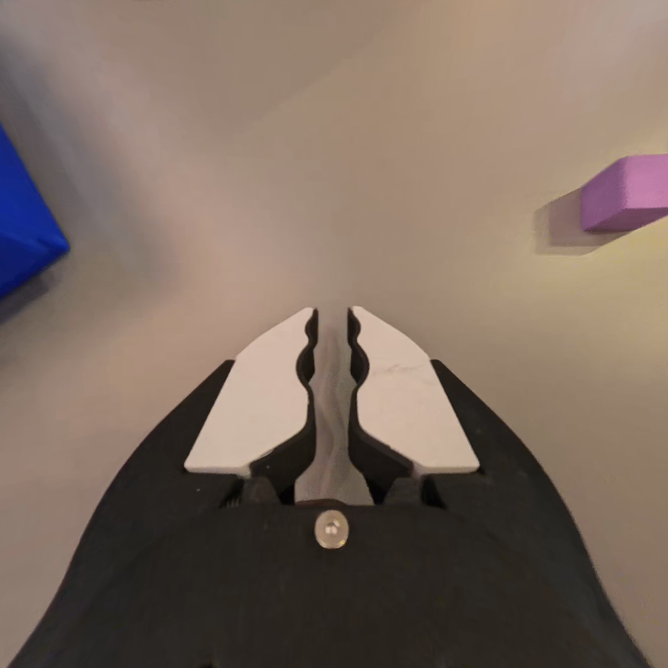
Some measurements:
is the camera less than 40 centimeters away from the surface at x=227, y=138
Yes.

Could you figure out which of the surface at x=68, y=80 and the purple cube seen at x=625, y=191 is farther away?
surface at x=68, y=80

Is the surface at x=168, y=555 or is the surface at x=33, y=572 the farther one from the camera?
surface at x=33, y=572

